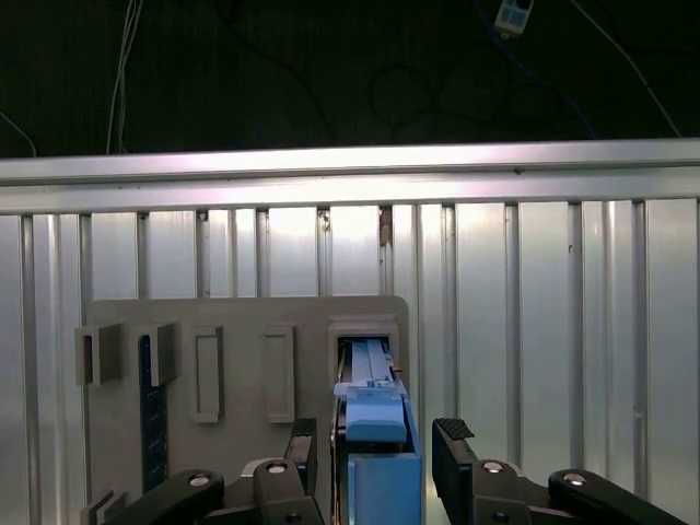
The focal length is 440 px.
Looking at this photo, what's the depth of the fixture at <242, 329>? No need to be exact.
Around 27 centimeters.

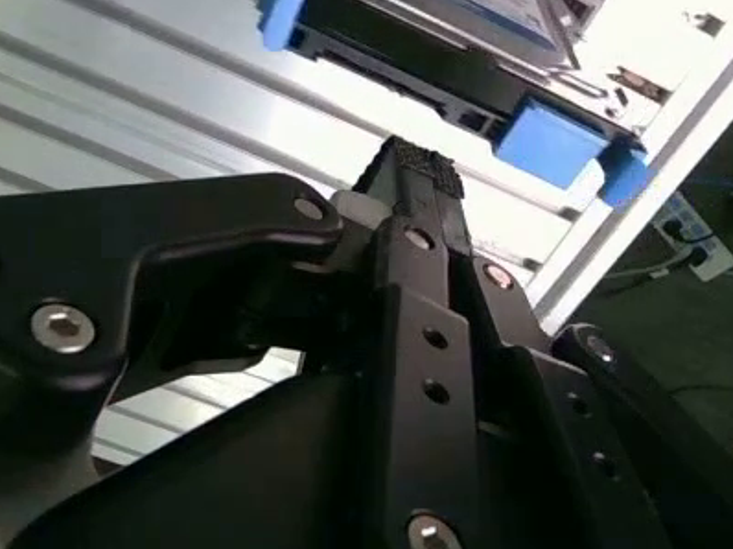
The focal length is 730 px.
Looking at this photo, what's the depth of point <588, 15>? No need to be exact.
Around 29 centimeters.

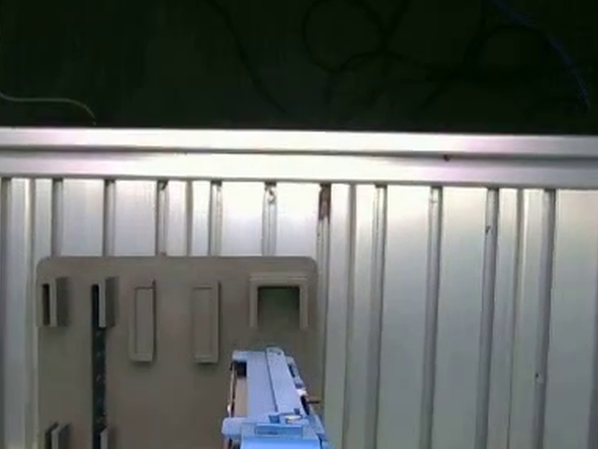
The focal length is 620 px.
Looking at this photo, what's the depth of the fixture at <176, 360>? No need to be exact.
Around 44 centimeters.

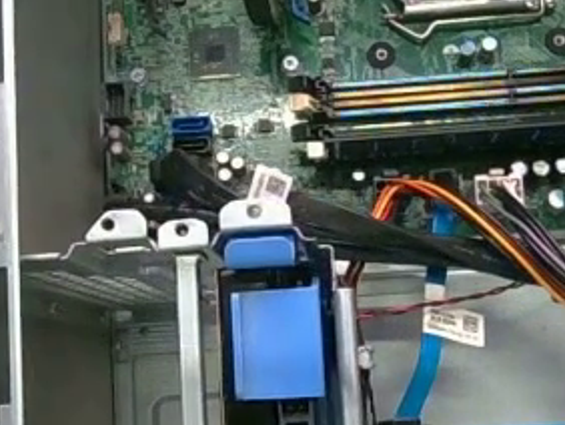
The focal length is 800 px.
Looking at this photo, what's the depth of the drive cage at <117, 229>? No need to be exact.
Around 19 centimeters.

